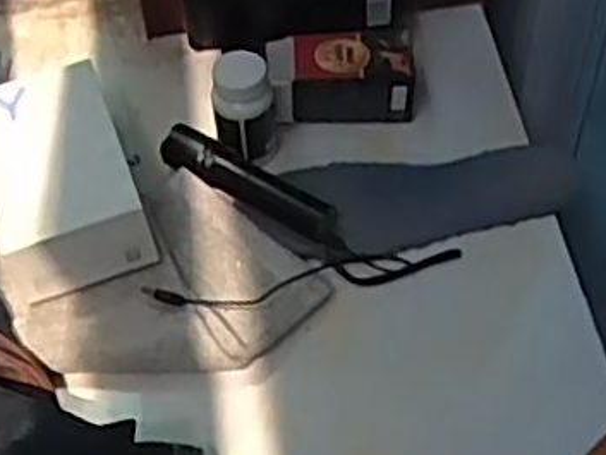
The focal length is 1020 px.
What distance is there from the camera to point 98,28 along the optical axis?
861mm

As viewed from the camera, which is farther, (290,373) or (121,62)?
(121,62)

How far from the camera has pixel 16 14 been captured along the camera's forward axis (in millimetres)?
868

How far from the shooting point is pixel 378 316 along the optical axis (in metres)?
0.699

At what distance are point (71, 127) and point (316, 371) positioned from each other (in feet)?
0.815

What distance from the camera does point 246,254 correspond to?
27.86 inches

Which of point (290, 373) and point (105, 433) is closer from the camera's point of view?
point (105, 433)

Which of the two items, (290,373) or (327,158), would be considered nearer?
(290,373)

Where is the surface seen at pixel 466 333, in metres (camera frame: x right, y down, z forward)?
(0.109, 0.071, 0.694)

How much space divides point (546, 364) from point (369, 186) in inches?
7.49

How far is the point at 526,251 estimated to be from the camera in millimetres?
724

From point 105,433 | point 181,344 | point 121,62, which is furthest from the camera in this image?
point 121,62

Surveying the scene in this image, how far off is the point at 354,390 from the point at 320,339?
0.137 feet

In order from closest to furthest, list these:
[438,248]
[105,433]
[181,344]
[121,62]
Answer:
[105,433] → [181,344] → [438,248] → [121,62]

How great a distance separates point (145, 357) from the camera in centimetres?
65.3

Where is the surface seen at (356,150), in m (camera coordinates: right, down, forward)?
(0.041, -0.059, 0.781)

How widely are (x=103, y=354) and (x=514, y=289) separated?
0.282 m

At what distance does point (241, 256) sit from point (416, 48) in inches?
9.19

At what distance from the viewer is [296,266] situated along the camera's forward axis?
2.308 ft

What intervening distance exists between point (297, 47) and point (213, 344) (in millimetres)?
258

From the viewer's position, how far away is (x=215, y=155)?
2.458ft

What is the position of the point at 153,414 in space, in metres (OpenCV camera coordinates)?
(-0.096, 0.120, 0.654)

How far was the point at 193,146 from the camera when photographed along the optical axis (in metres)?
0.752
